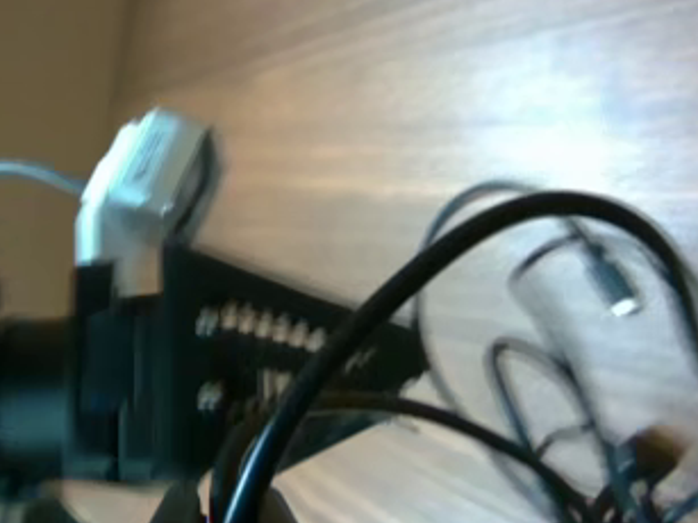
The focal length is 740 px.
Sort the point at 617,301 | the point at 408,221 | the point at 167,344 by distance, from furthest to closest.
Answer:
the point at 408,221, the point at 617,301, the point at 167,344

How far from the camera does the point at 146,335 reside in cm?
20.1

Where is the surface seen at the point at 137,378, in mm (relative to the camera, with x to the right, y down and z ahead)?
(-59, 33, 199)

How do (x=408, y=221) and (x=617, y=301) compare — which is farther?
(x=408, y=221)

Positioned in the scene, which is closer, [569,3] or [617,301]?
[617,301]

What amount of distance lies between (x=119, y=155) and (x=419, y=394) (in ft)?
0.96

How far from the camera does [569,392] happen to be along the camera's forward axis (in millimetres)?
415

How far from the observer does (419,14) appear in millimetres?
520

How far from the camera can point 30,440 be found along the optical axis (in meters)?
0.22

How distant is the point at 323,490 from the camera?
54.8 centimetres

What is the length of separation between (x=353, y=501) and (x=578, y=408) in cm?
18.7

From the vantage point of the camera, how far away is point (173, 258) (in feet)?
0.67

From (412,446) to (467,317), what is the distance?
0.09 m

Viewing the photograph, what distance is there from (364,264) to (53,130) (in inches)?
20.10

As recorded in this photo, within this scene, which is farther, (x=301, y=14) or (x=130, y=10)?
(x=130, y=10)

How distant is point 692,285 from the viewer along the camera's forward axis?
0.37 meters

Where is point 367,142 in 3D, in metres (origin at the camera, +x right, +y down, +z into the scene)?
(0.011, -0.087, 0.547)

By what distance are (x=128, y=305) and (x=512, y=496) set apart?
29.8 cm

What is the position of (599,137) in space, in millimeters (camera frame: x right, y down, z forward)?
(130, -66, 415)

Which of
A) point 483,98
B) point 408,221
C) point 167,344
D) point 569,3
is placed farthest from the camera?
point 408,221

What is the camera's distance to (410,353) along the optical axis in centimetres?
21.9

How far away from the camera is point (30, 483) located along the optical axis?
0.754ft
